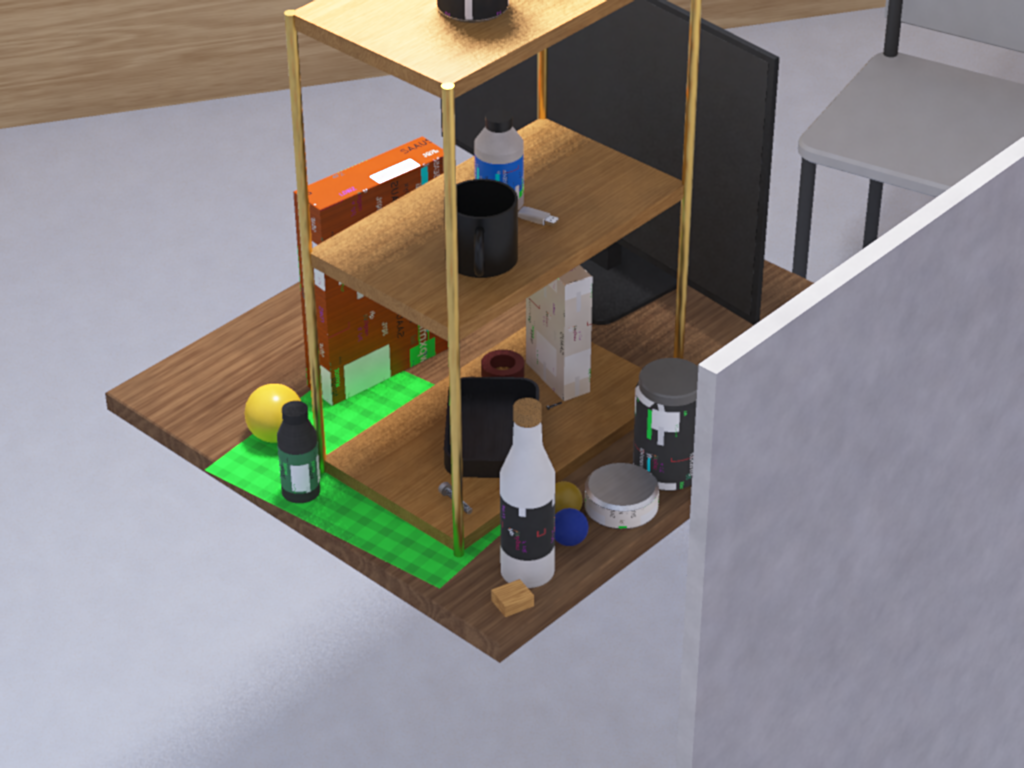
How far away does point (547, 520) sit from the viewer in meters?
2.49

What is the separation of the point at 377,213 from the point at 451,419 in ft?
0.89

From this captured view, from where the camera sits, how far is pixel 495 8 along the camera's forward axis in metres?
2.31

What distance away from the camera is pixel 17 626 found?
3.81 metres

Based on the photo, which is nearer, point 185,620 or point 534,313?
point 534,313

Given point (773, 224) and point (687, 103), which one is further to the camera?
point (773, 224)

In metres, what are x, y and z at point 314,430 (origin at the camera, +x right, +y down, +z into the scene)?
(-0.226, 0.053, 2.617)

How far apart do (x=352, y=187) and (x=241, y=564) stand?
140.4 centimetres

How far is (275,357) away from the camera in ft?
9.45

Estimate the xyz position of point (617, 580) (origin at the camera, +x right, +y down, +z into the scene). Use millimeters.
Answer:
(180, 335, 3894)

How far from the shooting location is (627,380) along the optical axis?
2.81 meters

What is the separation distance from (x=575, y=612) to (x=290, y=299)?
1059 millimetres

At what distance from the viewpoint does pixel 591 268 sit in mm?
3018

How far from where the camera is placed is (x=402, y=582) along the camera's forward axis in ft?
8.35

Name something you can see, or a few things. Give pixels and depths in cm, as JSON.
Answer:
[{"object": "block", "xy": [512, 598], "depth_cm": 249.9}, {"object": "mug", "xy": [486, 228], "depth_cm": 243.2}]

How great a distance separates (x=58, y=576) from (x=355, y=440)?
1354mm

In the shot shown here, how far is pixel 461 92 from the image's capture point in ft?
7.34

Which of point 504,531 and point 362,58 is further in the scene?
point 504,531
